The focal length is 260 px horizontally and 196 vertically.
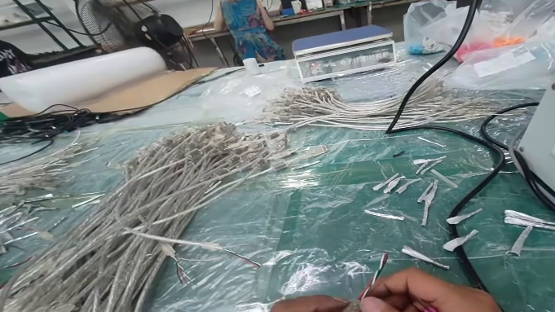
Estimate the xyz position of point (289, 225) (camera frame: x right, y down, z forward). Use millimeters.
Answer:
(15, 113, 307)

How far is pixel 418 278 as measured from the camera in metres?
0.135

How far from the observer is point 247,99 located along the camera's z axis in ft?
2.628

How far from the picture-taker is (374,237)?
0.811ft

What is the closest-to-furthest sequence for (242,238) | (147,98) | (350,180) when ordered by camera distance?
(242,238), (350,180), (147,98)

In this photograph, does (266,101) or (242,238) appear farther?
(266,101)

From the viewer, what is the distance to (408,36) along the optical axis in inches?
31.34

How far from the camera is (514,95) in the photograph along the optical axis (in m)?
0.450

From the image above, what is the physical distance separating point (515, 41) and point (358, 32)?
418 millimetres

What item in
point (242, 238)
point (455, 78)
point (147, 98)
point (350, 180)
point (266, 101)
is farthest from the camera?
point (147, 98)

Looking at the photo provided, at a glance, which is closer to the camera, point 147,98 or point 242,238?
point 242,238

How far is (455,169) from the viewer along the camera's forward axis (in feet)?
1.025

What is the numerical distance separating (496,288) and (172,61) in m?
1.701

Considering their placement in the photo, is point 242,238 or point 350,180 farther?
point 350,180

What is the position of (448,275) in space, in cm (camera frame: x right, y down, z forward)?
(15.2, 14.1, 18.4)

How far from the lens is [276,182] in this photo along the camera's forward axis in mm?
403

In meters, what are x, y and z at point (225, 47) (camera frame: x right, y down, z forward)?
(-0.529, -1.625, 3.576)

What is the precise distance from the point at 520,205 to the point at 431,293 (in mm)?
209

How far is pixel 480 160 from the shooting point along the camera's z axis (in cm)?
31.4

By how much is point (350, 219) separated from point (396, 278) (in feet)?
0.451

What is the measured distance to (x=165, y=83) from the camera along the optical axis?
117.6cm

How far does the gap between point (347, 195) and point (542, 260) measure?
217 mm

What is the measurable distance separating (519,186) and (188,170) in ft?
1.538
